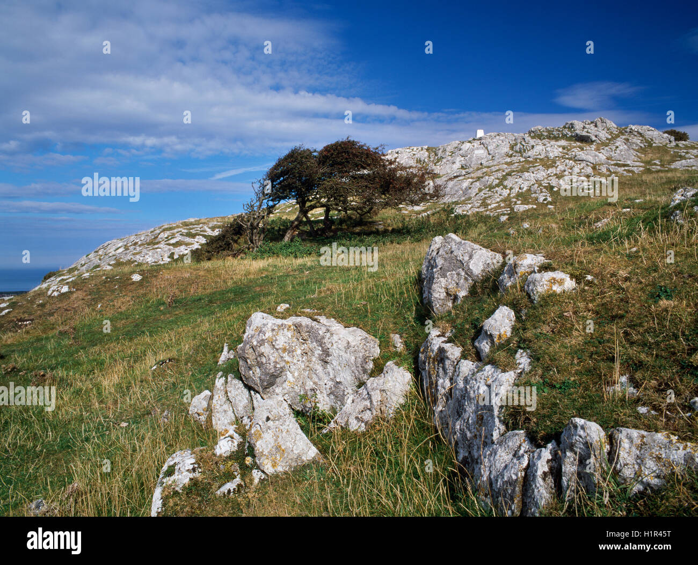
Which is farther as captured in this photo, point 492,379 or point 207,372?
point 207,372

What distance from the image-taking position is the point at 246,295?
16.7 metres

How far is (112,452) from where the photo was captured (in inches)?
296

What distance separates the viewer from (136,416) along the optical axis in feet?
29.2

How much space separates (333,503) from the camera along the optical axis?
5.35 m

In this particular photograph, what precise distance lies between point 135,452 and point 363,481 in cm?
526

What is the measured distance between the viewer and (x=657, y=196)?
15500 mm

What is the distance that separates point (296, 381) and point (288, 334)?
3.94 feet

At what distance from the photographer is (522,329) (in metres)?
6.16

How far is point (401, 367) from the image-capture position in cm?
814

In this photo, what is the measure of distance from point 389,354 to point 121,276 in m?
20.2

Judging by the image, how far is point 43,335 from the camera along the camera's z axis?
15938mm

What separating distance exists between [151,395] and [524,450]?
9217 mm

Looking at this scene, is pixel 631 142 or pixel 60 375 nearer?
pixel 60 375

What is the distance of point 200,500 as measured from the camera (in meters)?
5.63

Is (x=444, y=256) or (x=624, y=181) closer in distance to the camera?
(x=444, y=256)

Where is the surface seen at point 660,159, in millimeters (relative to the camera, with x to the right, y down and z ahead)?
(33832, -13428, 37719)

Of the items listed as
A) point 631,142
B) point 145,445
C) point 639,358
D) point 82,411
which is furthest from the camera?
point 631,142

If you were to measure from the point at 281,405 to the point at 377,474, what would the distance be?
237 centimetres

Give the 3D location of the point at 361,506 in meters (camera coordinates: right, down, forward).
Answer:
(0.17, 3.23, 5.01)

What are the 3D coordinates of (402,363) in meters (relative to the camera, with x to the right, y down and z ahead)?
(1.29, 1.93, 8.27)

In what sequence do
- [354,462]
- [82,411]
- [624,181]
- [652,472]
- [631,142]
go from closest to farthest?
1. [652,472]
2. [354,462]
3. [82,411]
4. [624,181]
5. [631,142]

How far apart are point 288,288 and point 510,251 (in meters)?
9.85
